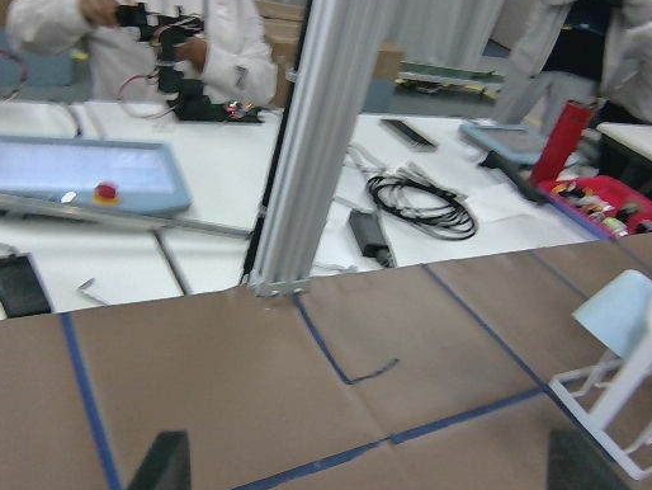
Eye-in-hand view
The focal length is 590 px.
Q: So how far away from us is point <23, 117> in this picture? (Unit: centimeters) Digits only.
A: 89.7
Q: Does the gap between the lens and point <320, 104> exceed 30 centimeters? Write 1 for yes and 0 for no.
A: 1
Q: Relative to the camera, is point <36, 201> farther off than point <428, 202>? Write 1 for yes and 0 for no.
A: 0
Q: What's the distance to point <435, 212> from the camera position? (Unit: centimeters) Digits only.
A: 103.8
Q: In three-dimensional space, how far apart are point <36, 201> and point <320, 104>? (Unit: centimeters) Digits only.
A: 40.3
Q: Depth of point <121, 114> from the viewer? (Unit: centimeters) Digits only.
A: 99.6
